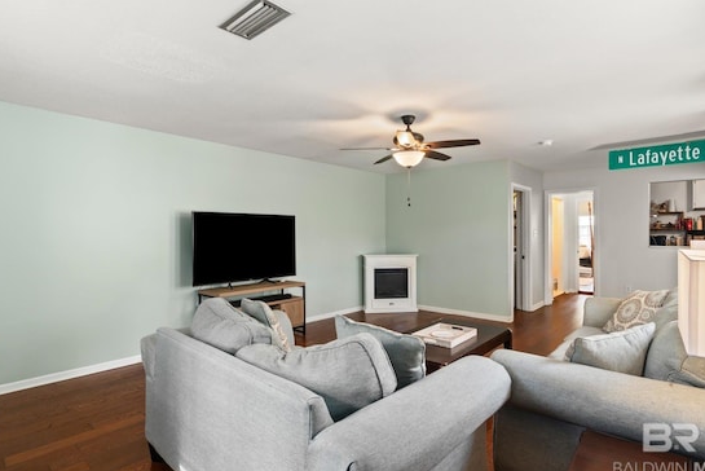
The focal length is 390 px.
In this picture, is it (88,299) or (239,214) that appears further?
(239,214)

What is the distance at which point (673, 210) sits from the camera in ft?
20.3

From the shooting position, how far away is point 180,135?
426 cm

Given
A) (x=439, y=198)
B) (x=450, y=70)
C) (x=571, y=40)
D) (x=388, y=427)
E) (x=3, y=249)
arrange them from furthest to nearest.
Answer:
1. (x=439, y=198)
2. (x=3, y=249)
3. (x=450, y=70)
4. (x=571, y=40)
5. (x=388, y=427)

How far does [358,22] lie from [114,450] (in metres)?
2.87

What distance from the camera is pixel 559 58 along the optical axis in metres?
2.40

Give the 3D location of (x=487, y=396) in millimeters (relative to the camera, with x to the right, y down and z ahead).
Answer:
(538, 643, 1542)

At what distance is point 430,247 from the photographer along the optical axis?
640cm

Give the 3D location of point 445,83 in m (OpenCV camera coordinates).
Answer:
(0.68, -1.11, 2.80)

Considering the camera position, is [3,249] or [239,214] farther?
[239,214]

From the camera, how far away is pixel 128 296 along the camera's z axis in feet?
12.9

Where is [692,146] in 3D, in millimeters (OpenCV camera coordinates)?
(2950, -769, 3299)

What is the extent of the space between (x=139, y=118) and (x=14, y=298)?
1865 mm

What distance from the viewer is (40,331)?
3437mm

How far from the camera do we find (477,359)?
177 cm

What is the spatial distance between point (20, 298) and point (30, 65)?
1968mm

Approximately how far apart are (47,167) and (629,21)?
4.41 m

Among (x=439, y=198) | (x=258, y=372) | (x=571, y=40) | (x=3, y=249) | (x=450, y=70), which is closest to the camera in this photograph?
(x=258, y=372)

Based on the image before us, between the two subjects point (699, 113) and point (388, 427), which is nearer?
point (388, 427)

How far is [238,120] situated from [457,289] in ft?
13.5

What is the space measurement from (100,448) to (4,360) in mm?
1614

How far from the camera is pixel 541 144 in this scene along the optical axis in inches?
181

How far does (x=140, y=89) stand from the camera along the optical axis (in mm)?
2944
